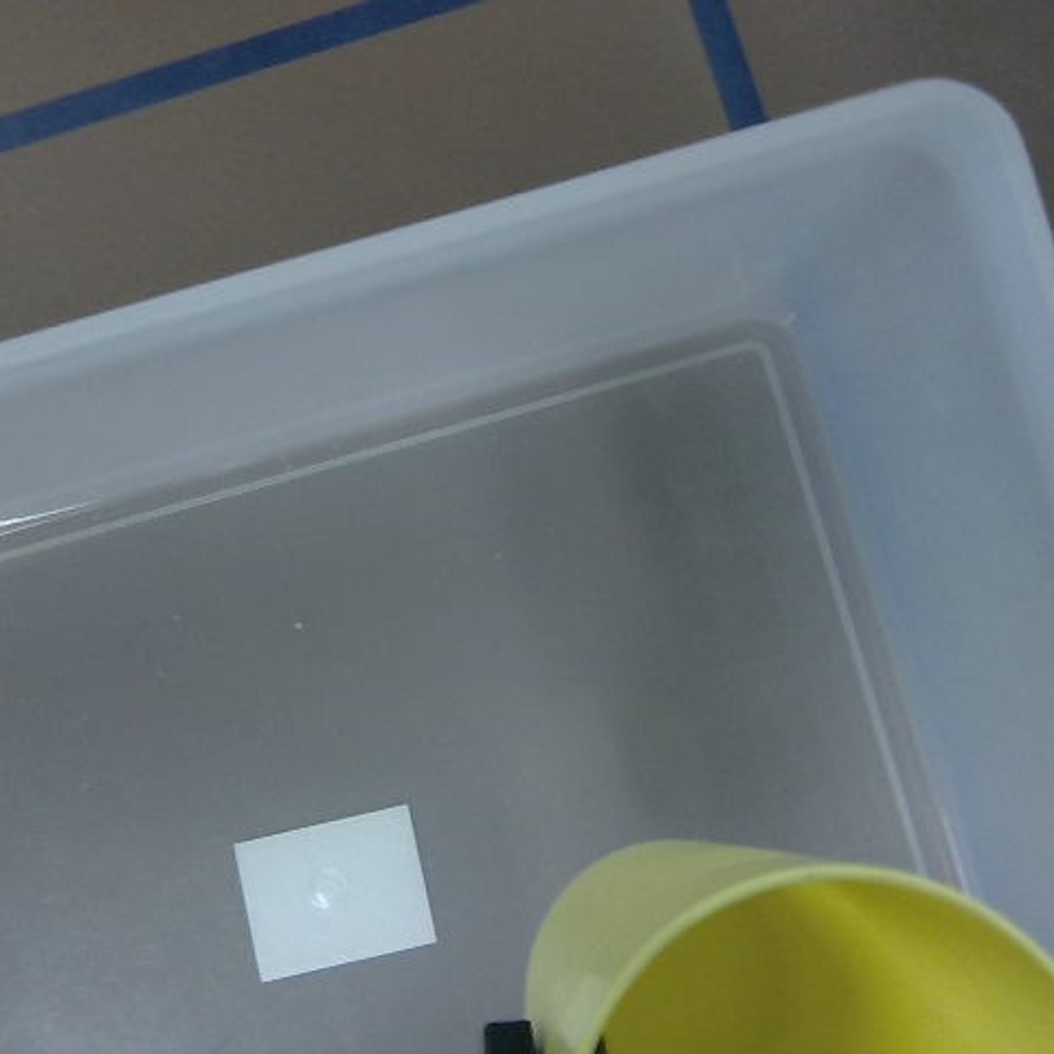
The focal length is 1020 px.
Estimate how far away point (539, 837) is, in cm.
25.8
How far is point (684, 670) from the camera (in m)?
0.260
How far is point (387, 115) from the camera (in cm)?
27.4
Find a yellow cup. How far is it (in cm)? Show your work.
Pixel: (822, 954)
Endpoints: (534, 947), (1039, 947)
Size in the image = 1039 − 534 = 505 px
Actual size ≈ 9.5 cm
Distance = focal length × actual size ÷ size in the image = 1020 × 9.5 ÷ 505 = 19.2 cm
